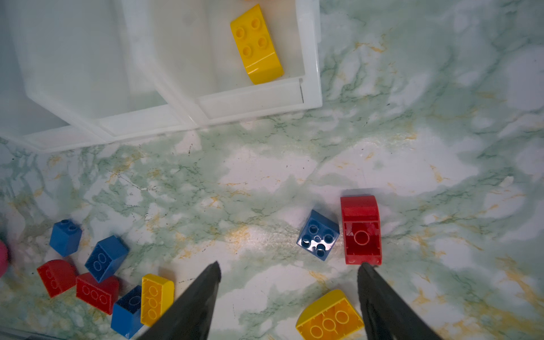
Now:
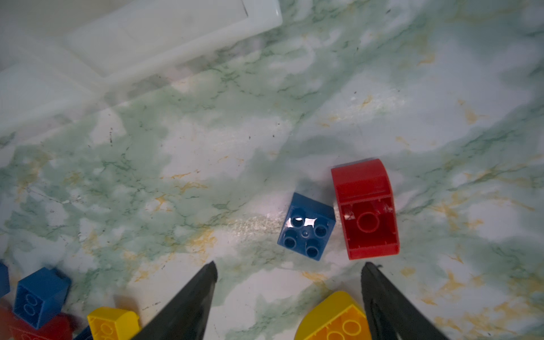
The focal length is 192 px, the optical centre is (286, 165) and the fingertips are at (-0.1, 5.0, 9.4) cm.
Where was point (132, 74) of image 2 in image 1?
[226, 120]
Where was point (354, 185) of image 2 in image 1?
[355, 210]
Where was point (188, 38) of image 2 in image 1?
[266, 107]
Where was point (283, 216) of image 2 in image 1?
[302, 225]
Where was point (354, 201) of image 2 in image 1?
[353, 221]
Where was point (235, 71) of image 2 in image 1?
[284, 122]
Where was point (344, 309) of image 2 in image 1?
[338, 301]
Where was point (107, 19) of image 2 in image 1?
[225, 94]
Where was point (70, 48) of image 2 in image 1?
[199, 104]
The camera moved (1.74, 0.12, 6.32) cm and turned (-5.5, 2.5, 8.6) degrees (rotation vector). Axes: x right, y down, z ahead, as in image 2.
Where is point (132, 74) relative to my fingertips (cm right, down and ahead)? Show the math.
In image 1: (226, 120)
Lens distortion: small
With the camera's turn undone = (226, 120) rotated by (5.5, -2.5, -8.6) degrees = (207, 110)
Parallax in x = 207 - 132 = 75 px
Pixels from centre = 207 - 286 = -79 px
Depth = (focal length * move right - pixels from centre * move ahead) / parallax = (192 * 1.74 - (-79) * 6.32) / 75 = (334.08 - (-499.28)) / 75 = 833.36 / 75 = 11.1 cm
Right of the camera: about -9.0 cm
Down from the camera: about -4.9 cm
Offset = (right, down, depth) - fingertips = (-9.0, -4.9, 11.1) - (-0.1, 5.0, 9.4) = (-8.9, -9.9, 1.7) cm
Would closing now pinch that exact spot? no
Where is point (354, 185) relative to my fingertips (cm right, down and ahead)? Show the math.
In image 1: (355, 210)
Lens distortion: small
With the camera's turn undone = (355, 210) rotated by (5.5, -2.5, -8.6) degrees = (349, 181)
Parallax in x = 349 - 354 = -5 px, too small to triangulate
Depth by eye: about 11.6 cm
Right of the camera = (x - centre x) * depth / focal length = (354 - 286) * 11.6 / 192 = 4.1 cm
Down from the camera = (y - centre y) * depth / focal length = (185 - 165) * 11.6 / 192 = 1.2 cm
Offset = (right, down, depth) - fingertips = (4.1, 1.2, 11.6) - (-0.1, 5.0, 9.4) = (4.2, -3.8, 2.2) cm
Would closing now pinch that exact spot? no
